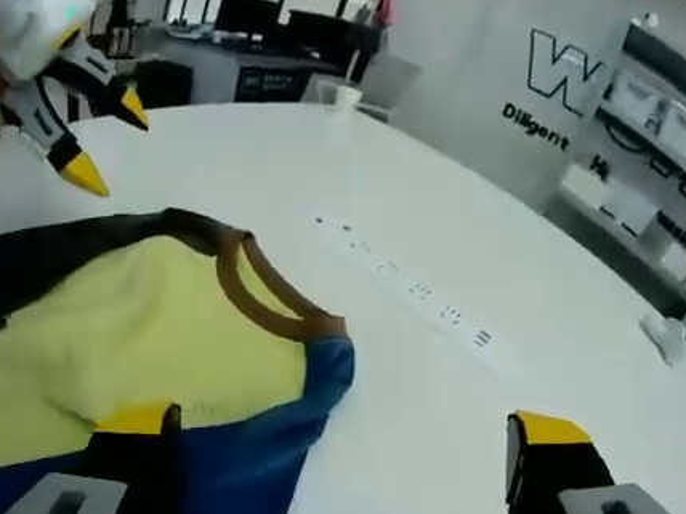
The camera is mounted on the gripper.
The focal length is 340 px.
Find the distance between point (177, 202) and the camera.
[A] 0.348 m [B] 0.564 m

[A]

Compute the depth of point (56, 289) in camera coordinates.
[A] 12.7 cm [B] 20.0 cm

[B]

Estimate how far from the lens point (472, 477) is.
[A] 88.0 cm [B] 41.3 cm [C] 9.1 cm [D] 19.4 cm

[D]

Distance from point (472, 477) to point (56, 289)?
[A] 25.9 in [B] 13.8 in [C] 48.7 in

[B]

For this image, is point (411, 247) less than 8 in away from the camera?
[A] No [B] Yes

[A]

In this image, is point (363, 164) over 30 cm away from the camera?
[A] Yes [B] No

[A]

